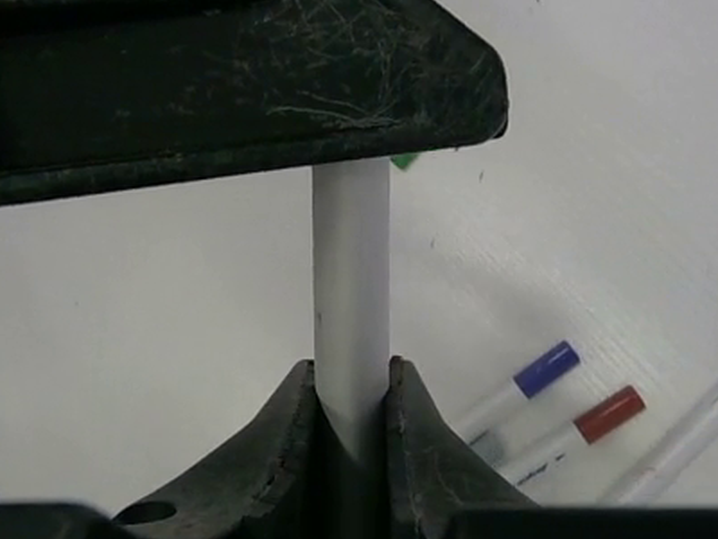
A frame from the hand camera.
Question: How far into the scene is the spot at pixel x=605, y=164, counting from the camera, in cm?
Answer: The camera is 34.1 cm from the spot at pixel x=605, y=164.

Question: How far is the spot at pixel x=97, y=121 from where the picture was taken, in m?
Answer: It's 0.090 m away.

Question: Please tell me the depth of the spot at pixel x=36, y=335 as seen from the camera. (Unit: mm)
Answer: About 446 mm.

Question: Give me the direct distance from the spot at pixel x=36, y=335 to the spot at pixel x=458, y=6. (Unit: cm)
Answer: ~32.3 cm

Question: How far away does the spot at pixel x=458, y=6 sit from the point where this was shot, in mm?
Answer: Somewhere near 401 mm.

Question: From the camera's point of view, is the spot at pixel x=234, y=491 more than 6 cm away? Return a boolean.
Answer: True

